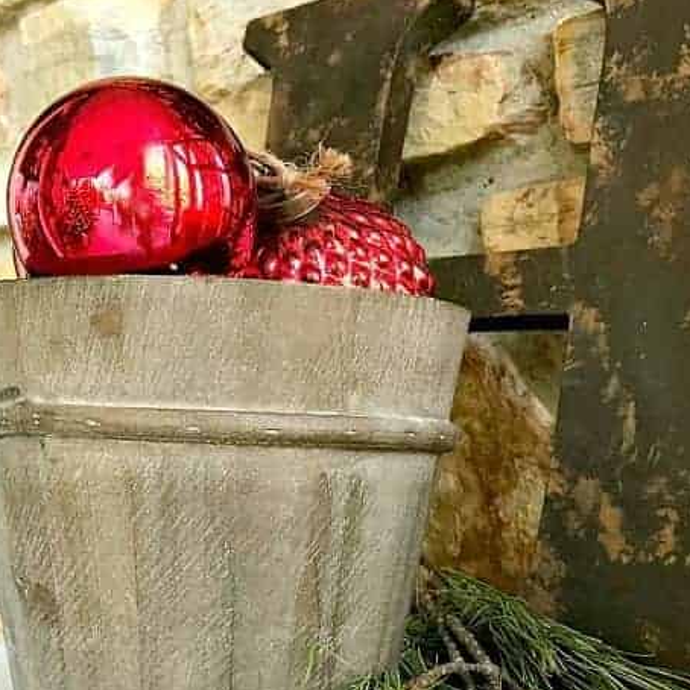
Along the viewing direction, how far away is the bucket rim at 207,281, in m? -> The estimated depth of the bucket rim at 207,281 from the camera is 0.570 metres.
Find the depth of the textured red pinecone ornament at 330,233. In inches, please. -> Measured from the camera, the textured red pinecone ornament at 330,233 is 24.2 inches away.
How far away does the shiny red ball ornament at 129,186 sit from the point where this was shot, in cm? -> The shiny red ball ornament at 129,186 is at a depth of 58.5 centimetres.
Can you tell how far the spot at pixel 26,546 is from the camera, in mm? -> Looking through the camera, the spot at pixel 26,546 is about 616 millimetres away.
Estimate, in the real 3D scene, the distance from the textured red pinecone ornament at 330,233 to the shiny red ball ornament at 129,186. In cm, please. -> As the crow flies, the textured red pinecone ornament at 330,233 to the shiny red ball ornament at 129,186 is 7.3 centimetres.
